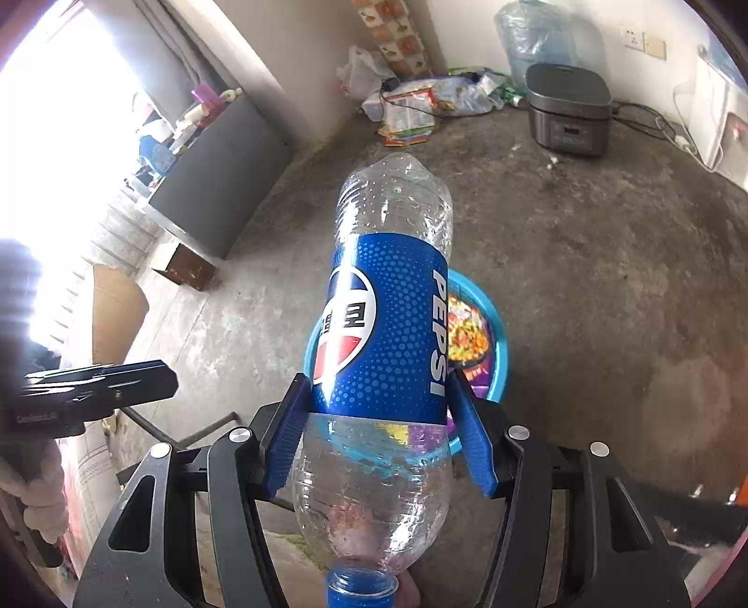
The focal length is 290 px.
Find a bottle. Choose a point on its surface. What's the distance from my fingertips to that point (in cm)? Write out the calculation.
Where the fingertips would meet: pixel (384, 387), depth ≈ 12.9 cm
Bottle: pixel (372, 465), depth ≈ 9.0 cm
Ahead = object depth - fingertip depth = 9.0 - 12.9 = -3.9 cm
Right of the fingertips ≈ -0.4 cm
Down from the fingertips ≈ 1.9 cm
Distance = √(ahead² + right² + down²) = √((-3.9)² + (-0.4)² + 1.9²) = 4.4 cm
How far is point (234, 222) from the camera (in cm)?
96.1
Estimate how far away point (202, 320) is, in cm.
89.0
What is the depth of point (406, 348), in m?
0.109
